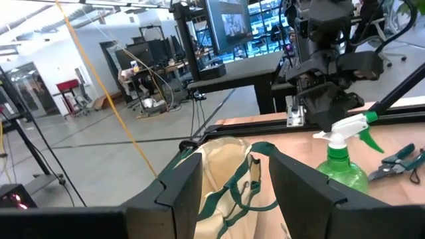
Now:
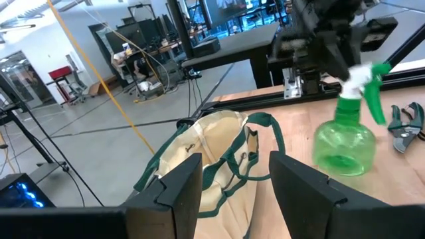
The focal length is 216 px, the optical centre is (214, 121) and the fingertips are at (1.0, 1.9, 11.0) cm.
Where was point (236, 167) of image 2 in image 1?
[238, 196]
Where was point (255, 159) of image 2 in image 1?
[257, 189]
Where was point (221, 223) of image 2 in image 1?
out of view
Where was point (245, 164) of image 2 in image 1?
[247, 194]
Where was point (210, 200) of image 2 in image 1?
[212, 229]
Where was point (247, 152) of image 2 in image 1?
[249, 181]
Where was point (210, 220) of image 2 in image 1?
out of view
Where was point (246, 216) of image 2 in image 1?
out of view
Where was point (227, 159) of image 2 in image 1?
[230, 188]
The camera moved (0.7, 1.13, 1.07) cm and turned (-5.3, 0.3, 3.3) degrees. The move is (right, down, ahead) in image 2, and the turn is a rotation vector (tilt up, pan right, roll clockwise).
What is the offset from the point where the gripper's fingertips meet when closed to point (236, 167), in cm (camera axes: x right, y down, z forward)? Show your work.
Match in image 1: (238, 196)
Lens distortion: small
With the camera's turn undone = (238, 196) rotated by (5.3, -0.3, -3.3) degrees = (240, 173)
Parallax in y = 173 - 167 = 6 px, too small to triangulate
Depth ≈ 29.6 cm
Right of the camera = (x - centre x) · depth / focal length = (236 - 214) · 29.6 / 216 = 3.0 cm
Down from the camera = (y - centre y) · depth / focal length = (167 - 121) · 29.6 / 216 = 6.3 cm
From the fingertips = (right, down, depth) - fingertips = (3.0, 6.3, 29.6) - (1.0, 1.9, 11.0) = (2.0, 4.4, 18.6) cm
Between the fingers? no
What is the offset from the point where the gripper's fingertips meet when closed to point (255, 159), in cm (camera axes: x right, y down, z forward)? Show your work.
Match in image 1: (257, 189)
Lens distortion: small
With the camera's turn undone = (257, 189) rotated by (5.3, -0.3, -3.3) degrees = (258, 165)
Parallax in y = 165 - 159 = 6 px, too small to triangulate
Depth ≈ 33.4 cm
Right of the camera = (x - centre x) · depth / focal length = (255 - 214) · 33.4 / 216 = 6.3 cm
Down from the camera = (y - centre y) · depth / focal length = (159 - 121) · 33.4 / 216 = 5.9 cm
From the fingertips = (right, down, depth) - fingertips = (6.3, 5.9, 33.4) - (1.0, 1.9, 11.0) = (5.3, 4.0, 22.4) cm
Between the fingers? no
